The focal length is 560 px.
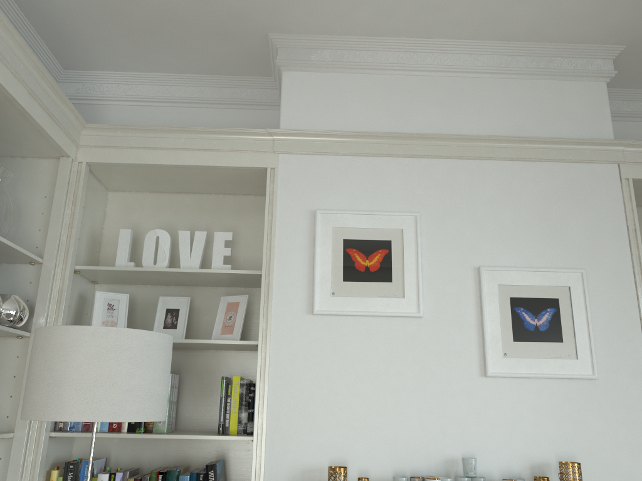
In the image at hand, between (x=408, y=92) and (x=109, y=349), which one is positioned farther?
(x=408, y=92)

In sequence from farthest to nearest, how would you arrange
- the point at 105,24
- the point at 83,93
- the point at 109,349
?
the point at 83,93
the point at 105,24
the point at 109,349

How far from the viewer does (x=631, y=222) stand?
8.78ft

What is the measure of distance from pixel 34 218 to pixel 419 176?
5.98ft

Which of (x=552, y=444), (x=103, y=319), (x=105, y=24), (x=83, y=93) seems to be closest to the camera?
(x=552, y=444)

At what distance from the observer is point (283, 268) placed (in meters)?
2.56

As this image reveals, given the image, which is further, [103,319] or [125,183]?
[125,183]

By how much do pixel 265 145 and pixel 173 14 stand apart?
0.78 meters

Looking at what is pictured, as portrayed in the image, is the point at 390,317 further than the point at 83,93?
No

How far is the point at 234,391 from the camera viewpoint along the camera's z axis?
2.53 m

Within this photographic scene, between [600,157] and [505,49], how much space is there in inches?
28.7

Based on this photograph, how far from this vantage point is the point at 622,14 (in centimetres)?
264

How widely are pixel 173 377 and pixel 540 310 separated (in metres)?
1.71

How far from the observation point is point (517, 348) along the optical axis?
247 cm

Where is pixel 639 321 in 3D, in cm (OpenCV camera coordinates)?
(145, 37, 254)

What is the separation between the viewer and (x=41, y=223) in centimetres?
256

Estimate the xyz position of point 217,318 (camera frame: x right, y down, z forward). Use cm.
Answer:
(-49, 37, 266)

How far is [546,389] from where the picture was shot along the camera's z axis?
244 cm

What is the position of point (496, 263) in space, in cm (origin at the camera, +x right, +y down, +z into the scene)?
(82, 11, 260)

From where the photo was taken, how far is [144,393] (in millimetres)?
1672

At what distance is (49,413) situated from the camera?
1568mm

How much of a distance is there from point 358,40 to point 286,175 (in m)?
0.81

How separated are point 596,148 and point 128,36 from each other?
2.44 metres
